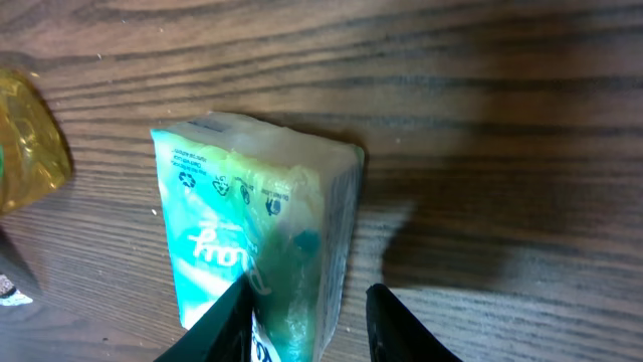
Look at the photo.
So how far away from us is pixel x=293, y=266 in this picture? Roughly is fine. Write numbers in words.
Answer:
seventy-seven millimetres
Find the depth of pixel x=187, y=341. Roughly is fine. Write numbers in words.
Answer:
sixty-two millimetres
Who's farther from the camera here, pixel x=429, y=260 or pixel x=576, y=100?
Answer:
pixel x=429, y=260
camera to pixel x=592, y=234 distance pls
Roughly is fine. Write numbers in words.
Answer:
seventy-three millimetres
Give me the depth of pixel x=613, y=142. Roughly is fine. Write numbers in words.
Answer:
sixty-five millimetres
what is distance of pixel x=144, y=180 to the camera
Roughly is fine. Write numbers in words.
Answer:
one hundred thirty millimetres
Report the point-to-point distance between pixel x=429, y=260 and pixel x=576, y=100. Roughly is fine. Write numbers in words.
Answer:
fifty-two millimetres
